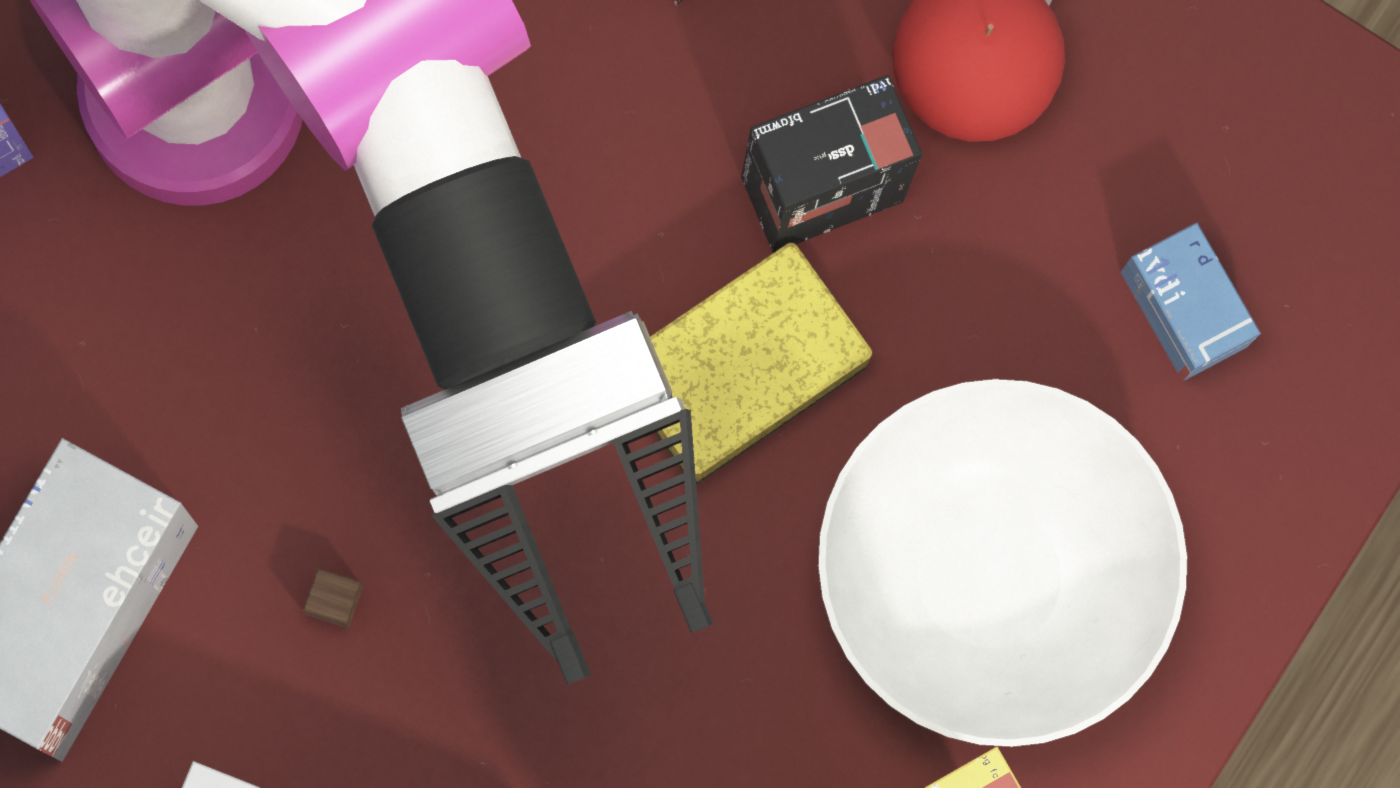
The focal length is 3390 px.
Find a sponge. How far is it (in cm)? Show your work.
Pixel: (756, 357)
Edges: (704, 300), (787, 421)
Size in pixels = √((787 − 704)² + (421 − 300)²) = 147 px
Actual size ≈ 7.0 cm
Distance = focal length × actual size ÷ size in pixels = 3390 × 7.0 ÷ 147 = 161.4 cm
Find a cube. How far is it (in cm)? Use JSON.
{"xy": [333, 598], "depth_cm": 158.1}
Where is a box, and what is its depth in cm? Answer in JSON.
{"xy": [78, 590], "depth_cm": 152.3}
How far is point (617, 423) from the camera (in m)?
1.320
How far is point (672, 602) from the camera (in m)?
1.608
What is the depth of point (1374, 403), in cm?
163.8
